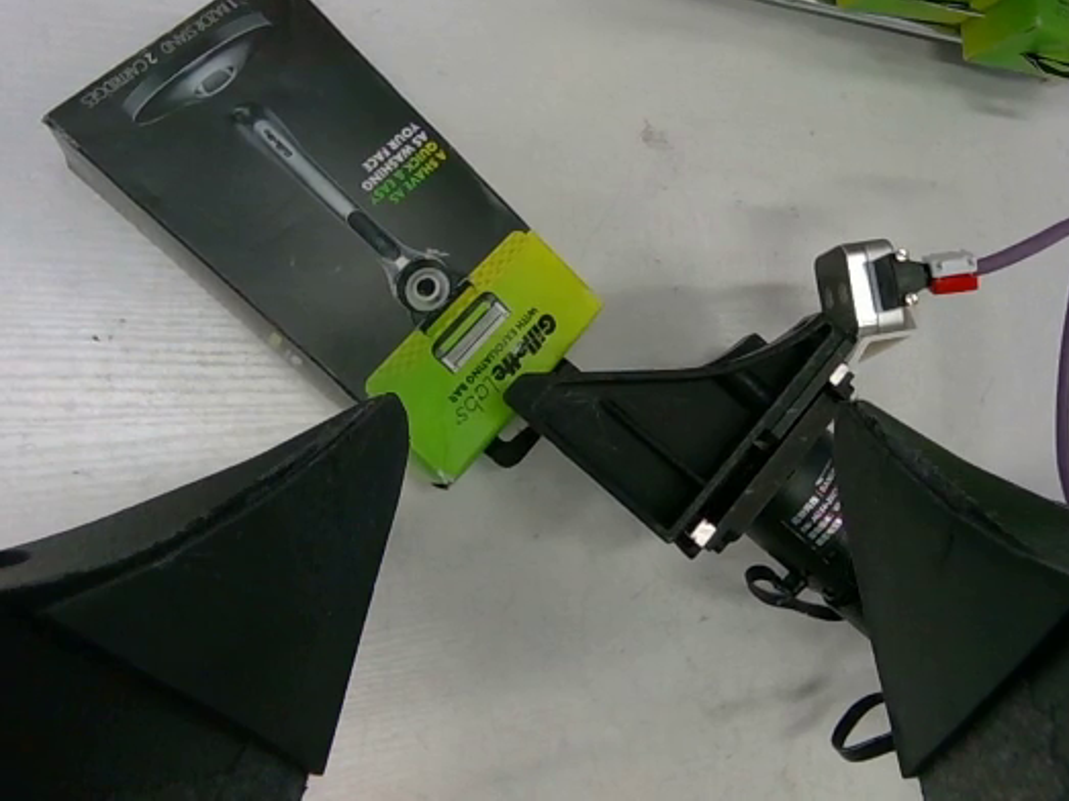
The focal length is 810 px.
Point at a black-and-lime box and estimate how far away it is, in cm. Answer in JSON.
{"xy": [248, 137], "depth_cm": 28.1}
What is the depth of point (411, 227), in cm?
30.4
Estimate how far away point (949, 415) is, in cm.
49.9
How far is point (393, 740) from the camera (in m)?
0.33
